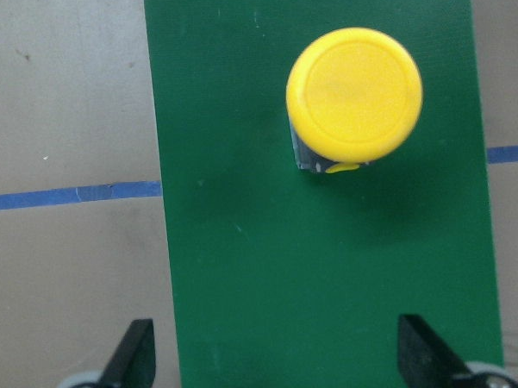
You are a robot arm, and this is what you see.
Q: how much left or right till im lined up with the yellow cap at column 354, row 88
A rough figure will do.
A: 24 mm to the right
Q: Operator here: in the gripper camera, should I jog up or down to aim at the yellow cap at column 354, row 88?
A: Up
